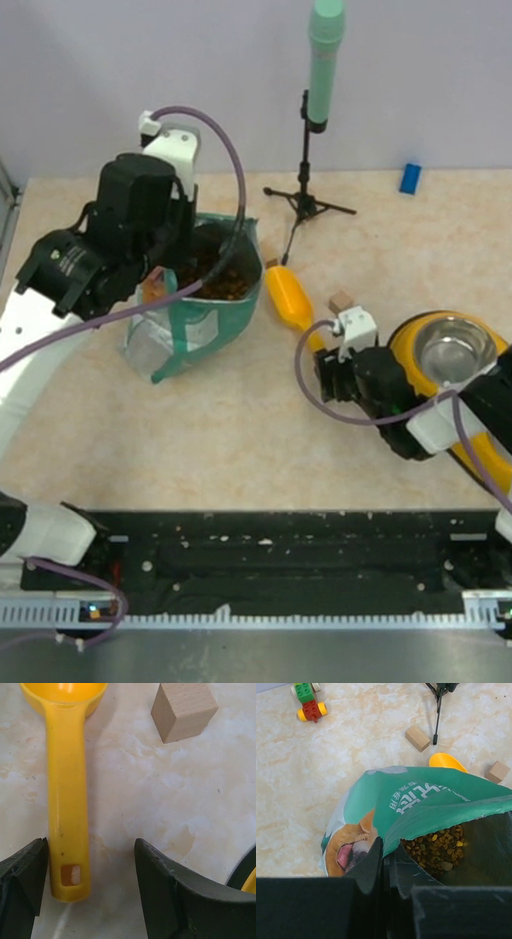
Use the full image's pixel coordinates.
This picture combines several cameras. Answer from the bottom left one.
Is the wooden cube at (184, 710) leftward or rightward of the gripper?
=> Right.
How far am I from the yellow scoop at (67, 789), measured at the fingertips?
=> About 3.9 centimeters.
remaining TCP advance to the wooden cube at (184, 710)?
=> About 6.4 centimeters.
